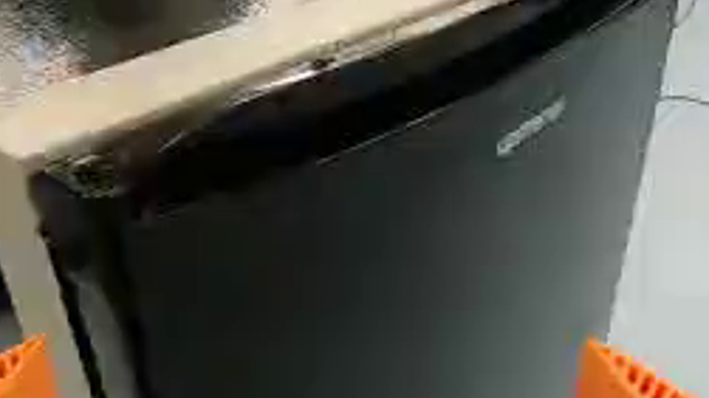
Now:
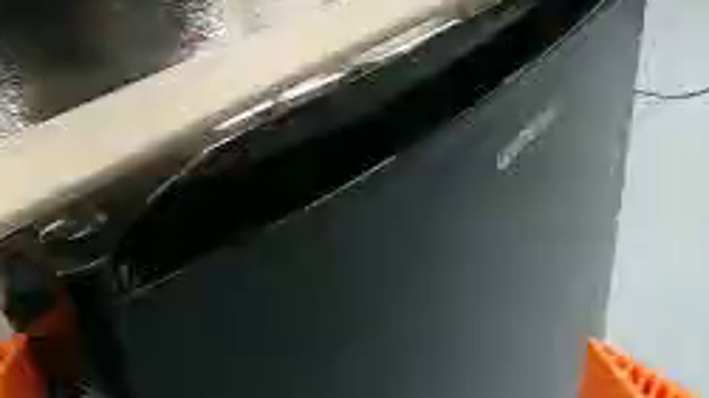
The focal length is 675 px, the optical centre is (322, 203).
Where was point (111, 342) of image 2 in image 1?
[126, 263]
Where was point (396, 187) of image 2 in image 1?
[396, 161]
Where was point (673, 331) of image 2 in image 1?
[695, 342]
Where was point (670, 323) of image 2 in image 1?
[693, 333]
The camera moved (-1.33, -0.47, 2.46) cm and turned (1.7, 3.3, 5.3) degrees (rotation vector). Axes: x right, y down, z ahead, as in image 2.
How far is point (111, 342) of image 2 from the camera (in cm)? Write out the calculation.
In image 1: (126, 263)
Lens distortion: small
With the camera's turn undone = (126, 263) rotated by (-1.7, -3.3, -5.3) degrees = (90, 305)
Parallax in y = 305 - 342 = -37 px
Pixels from centre = 305 - 203 = 102 px
Depth = (focal length · move down - pixels from centre · move ahead) / parallax = (675 · (-0.47) - 102 · 2.46) / (-37) = (-317.25 - 250.92) / (-37) = -568.17 / (-37) = 15.4 cm
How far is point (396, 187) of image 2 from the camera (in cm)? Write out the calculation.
In image 1: (396, 161)
Lens distortion: small
With the camera's turn undone = (396, 161) rotated by (-1.7, -3.3, -5.3) degrees = (354, 176)
Parallax in x = 354 - 396 = -42 px
Pixels from centre = 354 - 322 = 32 px
Depth = (focal length · move right - pixels from centre · move ahead) / parallax = (675 · (-1.33) - 32 · 2.46) / (-42) = (-897.75 - 78.72) / (-42) = -976.47 / (-42) = 23.2 cm
